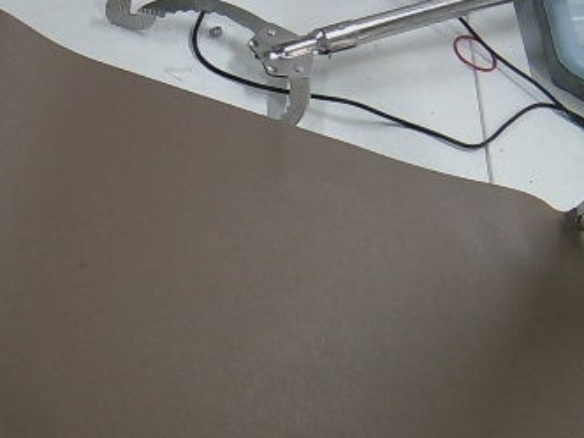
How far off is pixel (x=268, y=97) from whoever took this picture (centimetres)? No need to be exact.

Estimated at 58 cm.

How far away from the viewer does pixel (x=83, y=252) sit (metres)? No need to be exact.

Looks like 0.32 m.

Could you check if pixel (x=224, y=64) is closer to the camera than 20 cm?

No.

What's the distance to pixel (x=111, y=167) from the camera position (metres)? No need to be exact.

0.35 m, roughly.

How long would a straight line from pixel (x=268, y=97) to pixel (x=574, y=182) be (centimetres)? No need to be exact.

Close to 26 cm.

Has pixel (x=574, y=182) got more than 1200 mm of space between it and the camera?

No.

